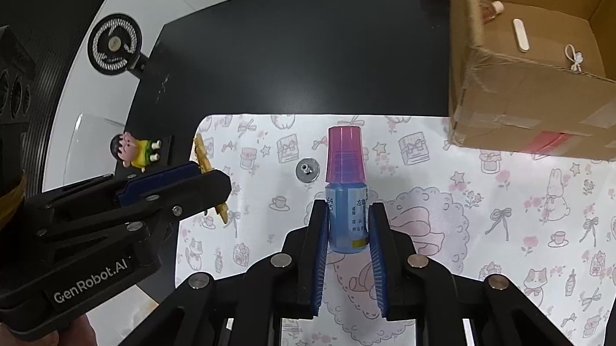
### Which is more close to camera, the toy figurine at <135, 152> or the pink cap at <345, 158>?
The pink cap, by the look of it.

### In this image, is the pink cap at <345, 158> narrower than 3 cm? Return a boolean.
true

